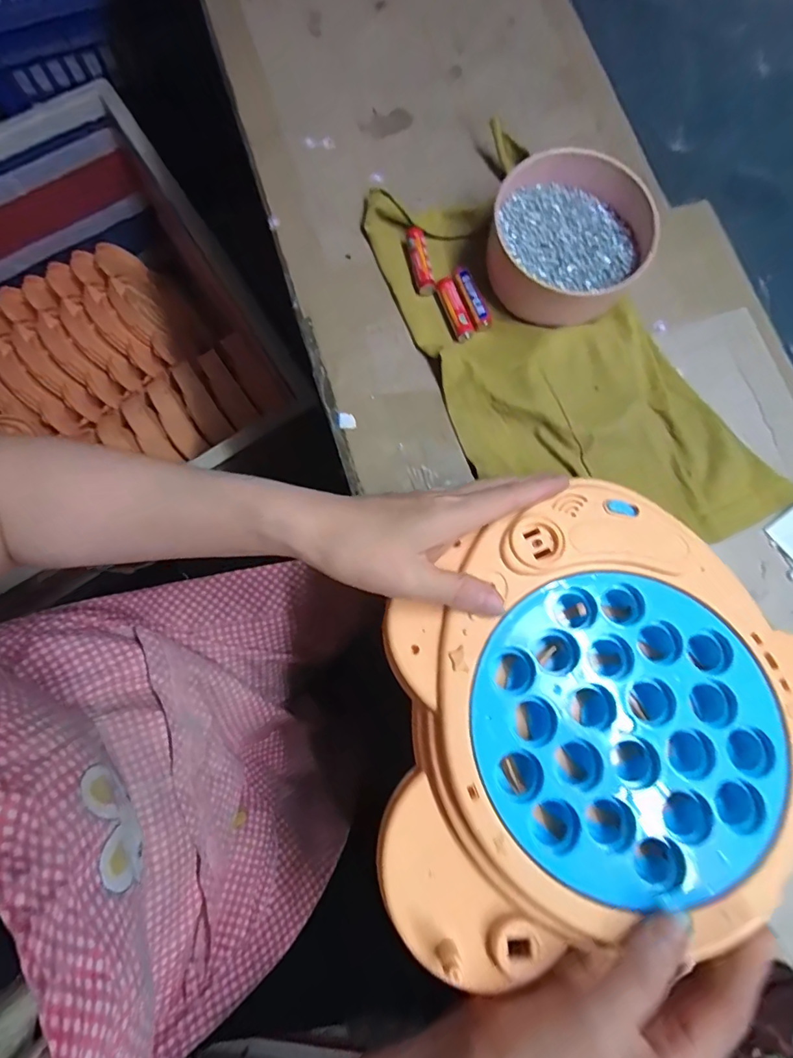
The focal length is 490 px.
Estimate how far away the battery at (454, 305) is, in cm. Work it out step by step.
Opposite edges: (441, 278), (468, 338)
Actual span ≈ 4.9 cm
Span in pixels = √((468 − 441)² + (338 − 278)²) = 66 px
Distance = focal length × actual span / span in pixels = 490 × 4.9 / 66 = 36.4 cm
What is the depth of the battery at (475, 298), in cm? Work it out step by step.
Opposite edges: (458, 267), (486, 327)
Actual span ≈ 5.0 cm
Span in pixels = √((486 − 458)² + (327 − 267)²) = 66 px
Distance = focal length × actual span / span in pixels = 490 × 5.0 / 66 = 37.1 cm
